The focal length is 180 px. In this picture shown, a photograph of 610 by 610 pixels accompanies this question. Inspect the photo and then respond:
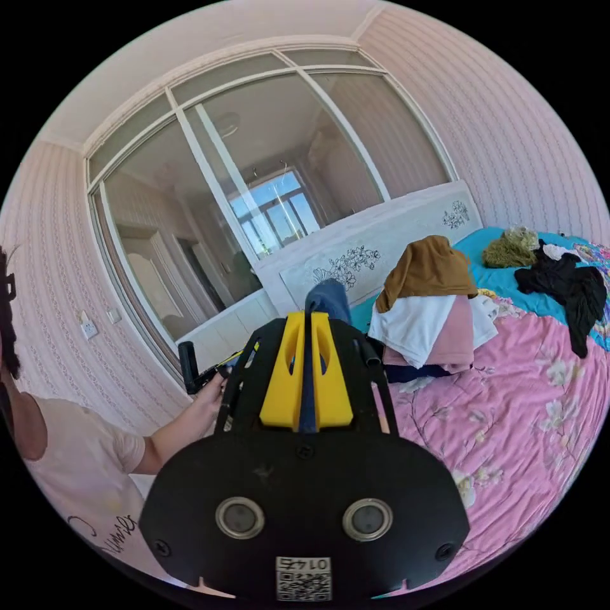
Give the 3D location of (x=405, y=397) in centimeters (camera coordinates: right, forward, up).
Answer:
(31.8, 46.9, -27.1)

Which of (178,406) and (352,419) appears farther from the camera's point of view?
(178,406)

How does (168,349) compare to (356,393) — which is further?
(168,349)

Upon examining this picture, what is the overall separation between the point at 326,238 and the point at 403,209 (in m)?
0.645

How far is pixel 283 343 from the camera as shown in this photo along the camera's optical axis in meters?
0.091

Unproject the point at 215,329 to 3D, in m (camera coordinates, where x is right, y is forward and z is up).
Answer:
(-0.657, 1.216, -0.136)

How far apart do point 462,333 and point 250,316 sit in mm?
1162

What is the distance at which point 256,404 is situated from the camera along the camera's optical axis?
6.3 cm

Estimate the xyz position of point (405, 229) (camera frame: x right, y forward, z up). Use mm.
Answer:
(704, 1048, 570)

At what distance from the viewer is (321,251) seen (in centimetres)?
98.2

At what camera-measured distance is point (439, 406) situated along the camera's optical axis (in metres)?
0.377

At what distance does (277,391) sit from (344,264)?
3.375 ft

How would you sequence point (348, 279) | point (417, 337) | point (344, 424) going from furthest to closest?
1. point (348, 279)
2. point (417, 337)
3. point (344, 424)

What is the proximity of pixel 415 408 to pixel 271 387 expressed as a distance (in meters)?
0.551

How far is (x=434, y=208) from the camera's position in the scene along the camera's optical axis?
105.9 cm

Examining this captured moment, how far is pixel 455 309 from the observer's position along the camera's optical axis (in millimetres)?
354

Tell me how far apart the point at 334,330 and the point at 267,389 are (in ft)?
0.160

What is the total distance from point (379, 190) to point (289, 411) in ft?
4.721

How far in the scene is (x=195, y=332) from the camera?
1.200 metres

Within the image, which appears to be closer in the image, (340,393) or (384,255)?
(340,393)

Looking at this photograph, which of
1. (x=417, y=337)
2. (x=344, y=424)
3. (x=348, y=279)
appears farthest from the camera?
(x=348, y=279)

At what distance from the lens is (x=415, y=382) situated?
49.3 cm

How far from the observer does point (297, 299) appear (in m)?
1.014
